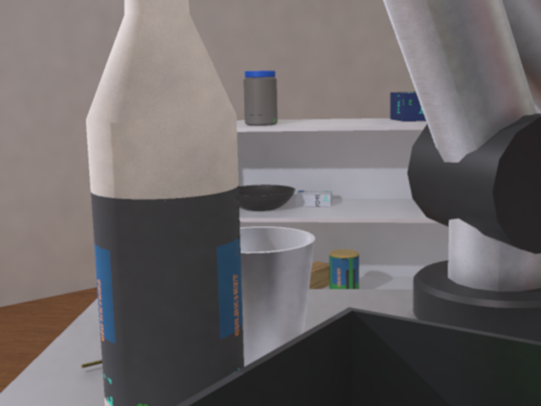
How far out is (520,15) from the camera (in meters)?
0.564

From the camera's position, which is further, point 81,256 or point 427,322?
point 81,256

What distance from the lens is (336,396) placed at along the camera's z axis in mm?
401

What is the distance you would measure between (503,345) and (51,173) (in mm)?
3116

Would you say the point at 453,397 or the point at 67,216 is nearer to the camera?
the point at 453,397

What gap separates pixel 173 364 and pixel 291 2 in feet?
12.429

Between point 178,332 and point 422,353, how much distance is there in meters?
0.131

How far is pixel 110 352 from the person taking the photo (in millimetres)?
368

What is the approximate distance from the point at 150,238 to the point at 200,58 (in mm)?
91

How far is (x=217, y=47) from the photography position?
3712 millimetres

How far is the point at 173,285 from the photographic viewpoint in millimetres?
350

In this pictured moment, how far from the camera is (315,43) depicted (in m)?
4.097

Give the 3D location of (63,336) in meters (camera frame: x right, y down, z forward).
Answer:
(-0.168, 0.108, 0.592)

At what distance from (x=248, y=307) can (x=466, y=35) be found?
0.804 feet

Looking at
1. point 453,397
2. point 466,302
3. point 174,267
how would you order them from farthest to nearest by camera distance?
point 466,302 > point 453,397 > point 174,267

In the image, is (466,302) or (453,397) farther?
(466,302)

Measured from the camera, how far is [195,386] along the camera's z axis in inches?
14.23

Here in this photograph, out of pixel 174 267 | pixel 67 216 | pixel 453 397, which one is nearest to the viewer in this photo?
pixel 174 267

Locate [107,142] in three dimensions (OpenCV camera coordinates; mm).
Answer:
(-77, -29, 344)

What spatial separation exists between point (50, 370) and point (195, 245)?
0.236 meters

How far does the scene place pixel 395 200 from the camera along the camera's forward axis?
190.9cm

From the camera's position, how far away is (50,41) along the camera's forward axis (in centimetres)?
319.2

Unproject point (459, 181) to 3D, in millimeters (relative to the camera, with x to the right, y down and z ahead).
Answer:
(145, -17, 558)
